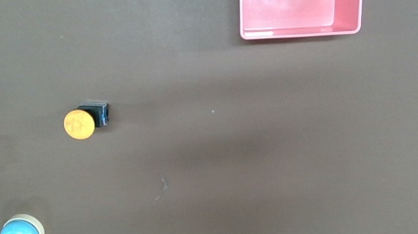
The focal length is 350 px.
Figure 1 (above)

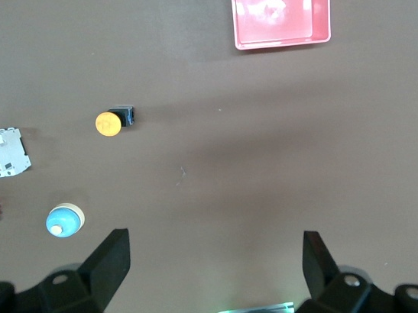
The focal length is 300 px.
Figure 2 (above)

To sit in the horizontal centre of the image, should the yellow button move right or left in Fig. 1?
right

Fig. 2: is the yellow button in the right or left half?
left

